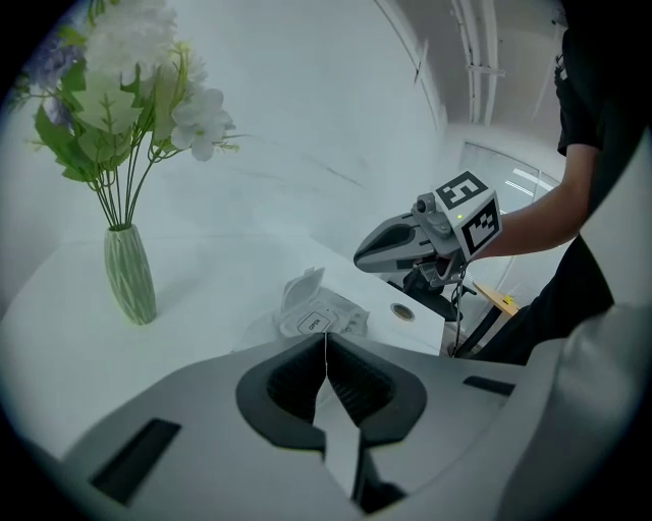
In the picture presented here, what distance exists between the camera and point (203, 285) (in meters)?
0.25

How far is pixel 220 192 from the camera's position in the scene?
399 millimetres

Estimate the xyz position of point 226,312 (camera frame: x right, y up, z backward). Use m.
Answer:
(-0.167, -0.089, -0.223)

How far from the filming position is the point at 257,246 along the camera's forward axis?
47.4cm

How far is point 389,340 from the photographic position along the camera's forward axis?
10.83 inches

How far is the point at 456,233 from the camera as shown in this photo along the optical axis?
0.14 metres

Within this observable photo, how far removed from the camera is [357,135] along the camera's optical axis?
0.66m

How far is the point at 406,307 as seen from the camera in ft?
1.34

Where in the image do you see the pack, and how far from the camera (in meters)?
(315,317), 0.211 meters

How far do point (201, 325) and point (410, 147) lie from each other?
1.67 meters

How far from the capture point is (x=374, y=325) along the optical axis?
30.7 cm

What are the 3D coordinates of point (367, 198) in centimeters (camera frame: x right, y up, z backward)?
(27.2, 41.2, -97.8)

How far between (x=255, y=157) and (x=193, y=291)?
0.44 m

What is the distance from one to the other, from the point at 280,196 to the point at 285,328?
516 millimetres

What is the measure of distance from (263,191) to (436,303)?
179.7 centimetres

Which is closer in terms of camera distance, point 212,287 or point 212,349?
point 212,349

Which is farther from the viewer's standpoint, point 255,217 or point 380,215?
point 380,215
